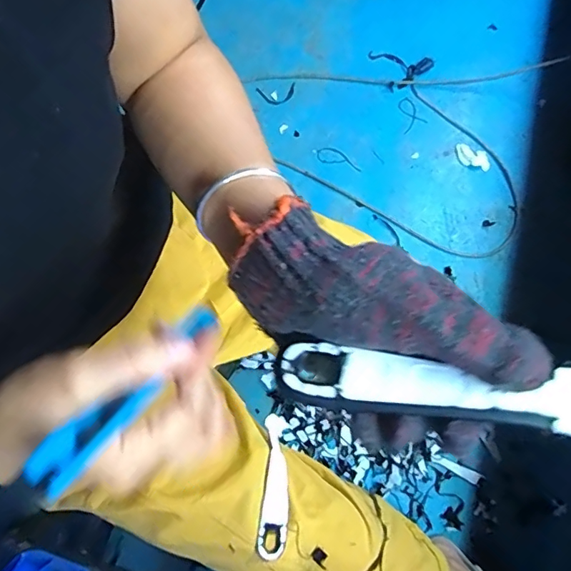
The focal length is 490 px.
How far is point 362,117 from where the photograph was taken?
4.018ft

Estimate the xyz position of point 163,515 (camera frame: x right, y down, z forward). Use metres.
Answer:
(-0.111, 0.210, 0.445)

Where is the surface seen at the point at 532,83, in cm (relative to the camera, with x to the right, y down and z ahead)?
(61.9, -50.6, 123.0)

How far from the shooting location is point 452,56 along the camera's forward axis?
124.7 cm

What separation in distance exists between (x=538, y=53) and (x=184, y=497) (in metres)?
1.336

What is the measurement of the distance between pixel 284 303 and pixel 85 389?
100 mm

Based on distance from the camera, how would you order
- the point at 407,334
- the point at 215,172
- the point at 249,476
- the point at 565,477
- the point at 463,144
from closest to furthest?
the point at 407,334 < the point at 215,172 < the point at 249,476 < the point at 565,477 < the point at 463,144

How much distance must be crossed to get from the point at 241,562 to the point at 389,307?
358mm

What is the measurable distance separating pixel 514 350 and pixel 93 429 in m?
0.189

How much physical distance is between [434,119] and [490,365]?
3.680 ft

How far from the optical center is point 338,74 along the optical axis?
48.43 inches

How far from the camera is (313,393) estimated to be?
0.781 feet

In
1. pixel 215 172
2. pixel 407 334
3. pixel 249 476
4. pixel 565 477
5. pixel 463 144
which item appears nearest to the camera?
pixel 407 334

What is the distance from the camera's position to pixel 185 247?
0.437 m

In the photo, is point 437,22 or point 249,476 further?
point 437,22

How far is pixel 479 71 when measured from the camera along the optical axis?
1235 millimetres

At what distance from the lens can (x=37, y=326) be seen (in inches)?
12.82

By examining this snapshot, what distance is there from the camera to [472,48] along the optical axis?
126.9cm

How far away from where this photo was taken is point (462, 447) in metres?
0.224

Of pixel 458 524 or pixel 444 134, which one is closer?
pixel 458 524

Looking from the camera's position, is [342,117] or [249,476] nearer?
[249,476]

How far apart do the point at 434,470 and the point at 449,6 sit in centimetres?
117.2

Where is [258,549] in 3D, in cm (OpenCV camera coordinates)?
(-2.5, 24.4, 45.1)
